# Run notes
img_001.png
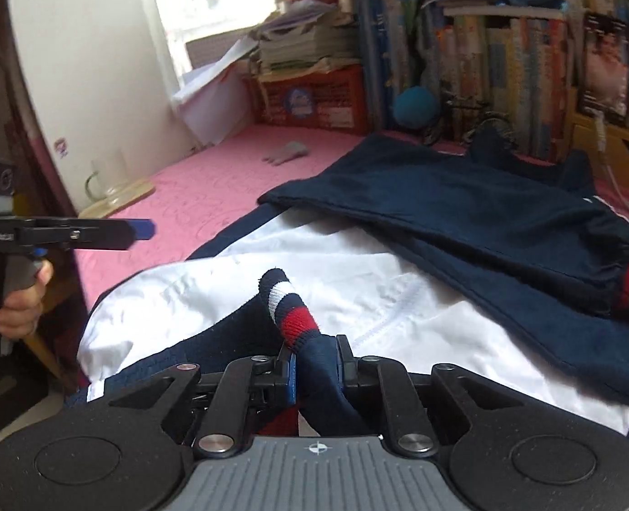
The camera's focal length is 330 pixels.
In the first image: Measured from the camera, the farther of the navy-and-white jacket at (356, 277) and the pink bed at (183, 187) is the pink bed.
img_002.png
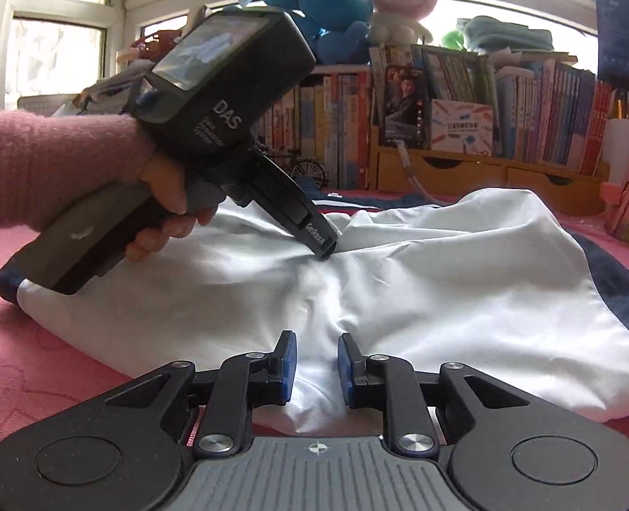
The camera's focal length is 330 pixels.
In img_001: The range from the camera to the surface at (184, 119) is 72 centimeters.
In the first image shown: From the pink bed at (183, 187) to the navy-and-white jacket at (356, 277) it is 43 centimeters.
